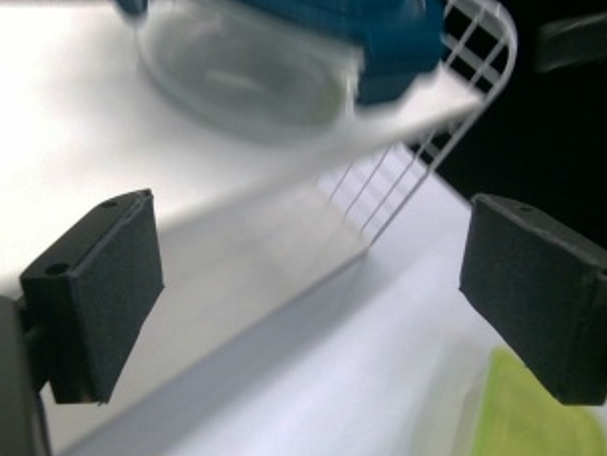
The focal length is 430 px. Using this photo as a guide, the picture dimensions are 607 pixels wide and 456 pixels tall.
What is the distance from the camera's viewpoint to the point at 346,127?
0.786 feet

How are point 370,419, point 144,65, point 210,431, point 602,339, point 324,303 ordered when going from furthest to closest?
point 324,303 → point 370,419 → point 210,431 → point 144,65 → point 602,339

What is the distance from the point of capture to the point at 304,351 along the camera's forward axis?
0.366 metres

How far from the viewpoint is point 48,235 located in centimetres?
14.2

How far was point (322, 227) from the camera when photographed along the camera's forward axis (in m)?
0.448

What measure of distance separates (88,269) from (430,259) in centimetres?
46.4

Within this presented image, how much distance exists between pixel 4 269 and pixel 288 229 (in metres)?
0.309

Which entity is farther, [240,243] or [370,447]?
[240,243]

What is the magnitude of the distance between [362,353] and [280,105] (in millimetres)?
246

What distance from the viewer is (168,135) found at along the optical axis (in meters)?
0.194

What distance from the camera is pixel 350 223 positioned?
0.466 meters

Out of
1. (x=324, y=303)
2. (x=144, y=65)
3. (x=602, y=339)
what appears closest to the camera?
(x=602, y=339)

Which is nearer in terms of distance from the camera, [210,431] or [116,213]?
[116,213]

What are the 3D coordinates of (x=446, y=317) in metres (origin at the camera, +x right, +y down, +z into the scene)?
(0.146, 0.091, 0.450)

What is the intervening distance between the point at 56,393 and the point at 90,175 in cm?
10.9

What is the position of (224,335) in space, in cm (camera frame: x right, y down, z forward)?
(-6.2, 8.3, 33.5)

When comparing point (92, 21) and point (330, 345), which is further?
point (330, 345)

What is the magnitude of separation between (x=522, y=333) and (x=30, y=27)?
0.805 feet

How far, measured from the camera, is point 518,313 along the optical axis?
0.089m

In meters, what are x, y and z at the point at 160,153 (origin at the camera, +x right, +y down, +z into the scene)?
(-0.062, -0.032, 0.185)

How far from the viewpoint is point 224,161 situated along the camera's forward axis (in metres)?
0.196

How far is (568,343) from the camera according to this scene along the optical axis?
76mm

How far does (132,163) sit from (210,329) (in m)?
0.189
